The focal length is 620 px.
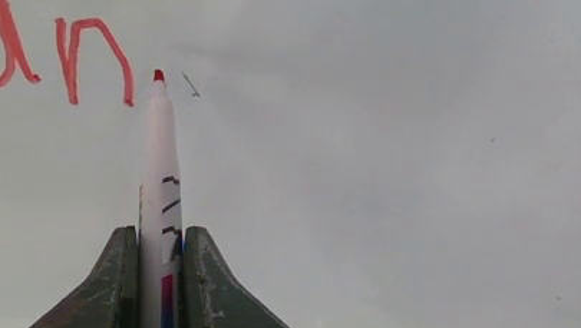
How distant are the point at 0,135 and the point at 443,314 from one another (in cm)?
21.2

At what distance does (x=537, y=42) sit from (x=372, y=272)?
0.12 meters

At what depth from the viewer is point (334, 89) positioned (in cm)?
20.4

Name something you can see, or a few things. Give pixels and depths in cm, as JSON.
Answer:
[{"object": "marker", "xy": [158, 135], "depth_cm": 16.0}]

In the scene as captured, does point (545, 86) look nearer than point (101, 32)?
No

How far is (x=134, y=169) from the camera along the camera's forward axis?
0.22 metres

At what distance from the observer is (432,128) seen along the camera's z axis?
21.9 centimetres

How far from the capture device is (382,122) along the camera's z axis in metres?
0.22

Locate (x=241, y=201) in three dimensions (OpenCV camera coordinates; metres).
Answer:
(-0.019, 0.014, 0.239)

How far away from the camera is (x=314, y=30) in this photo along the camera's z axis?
0.19 m

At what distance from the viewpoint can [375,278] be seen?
0.918ft

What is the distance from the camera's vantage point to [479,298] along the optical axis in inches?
11.60

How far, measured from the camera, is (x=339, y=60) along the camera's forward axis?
0.20 meters

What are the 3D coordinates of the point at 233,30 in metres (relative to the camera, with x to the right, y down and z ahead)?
(-0.018, -0.040, 0.185)

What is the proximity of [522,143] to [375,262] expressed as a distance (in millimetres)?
79

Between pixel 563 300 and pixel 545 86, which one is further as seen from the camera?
pixel 563 300

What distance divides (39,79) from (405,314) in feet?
0.65

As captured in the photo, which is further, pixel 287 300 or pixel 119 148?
pixel 287 300
